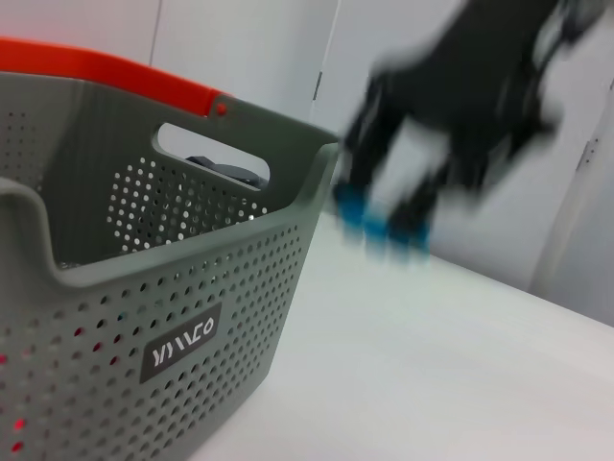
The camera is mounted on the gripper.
### Camera-to-spot at column 189, row 203 range?
498 millimeters.

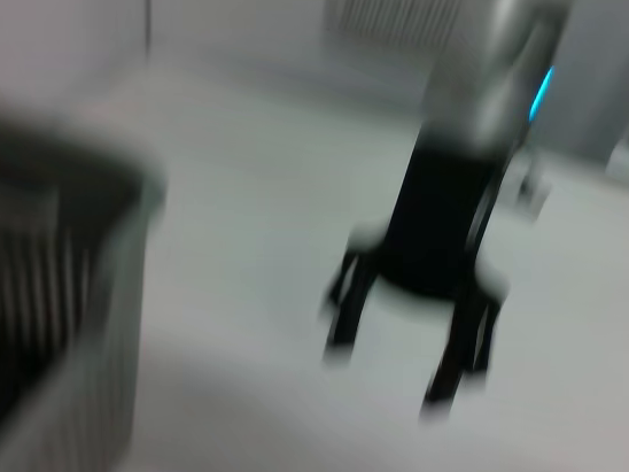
### Camera-to-spot at column 513, row 466 range?
462 millimeters.

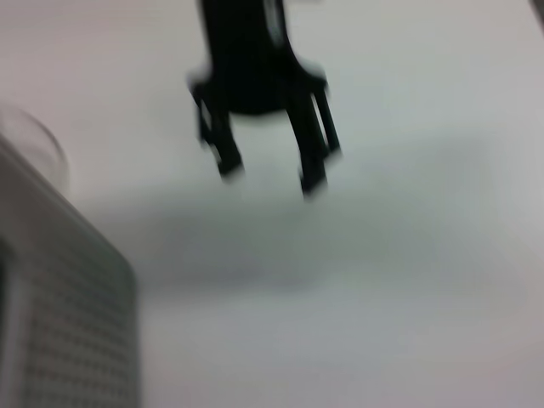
### Camera-to-spot at column 104, row 150 range?
433 millimeters.

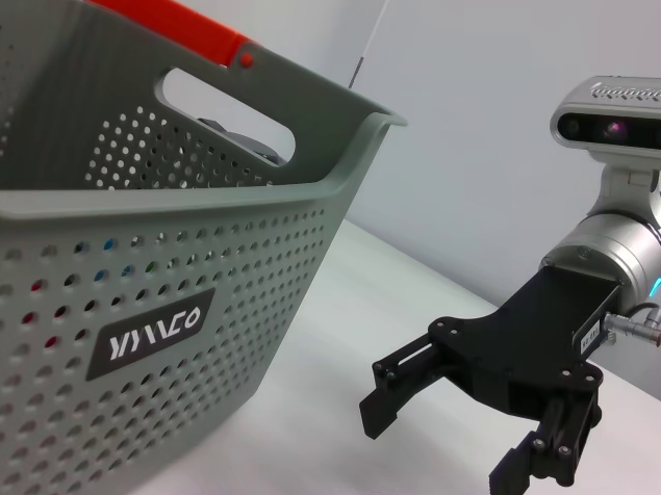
### Camera-to-spot at column 196, row 206 range?
193 millimeters.

